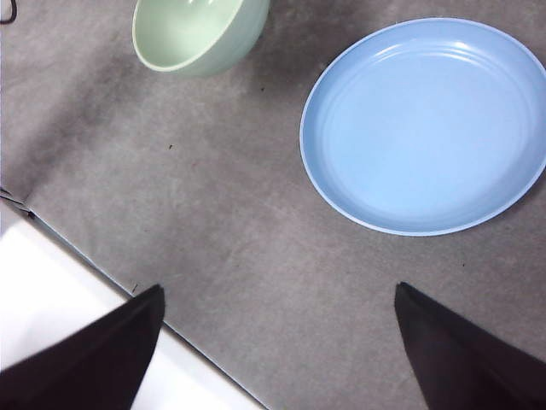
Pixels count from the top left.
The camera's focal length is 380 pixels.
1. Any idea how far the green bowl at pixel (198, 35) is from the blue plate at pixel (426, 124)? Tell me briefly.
Roughly 236 millimetres in a straight line.
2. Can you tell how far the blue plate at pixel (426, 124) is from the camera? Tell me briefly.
I'd estimate 339 millimetres.
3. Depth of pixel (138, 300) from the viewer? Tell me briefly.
I'd estimate 109 millimetres.
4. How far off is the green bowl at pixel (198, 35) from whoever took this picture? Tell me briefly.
Roughly 384 millimetres.
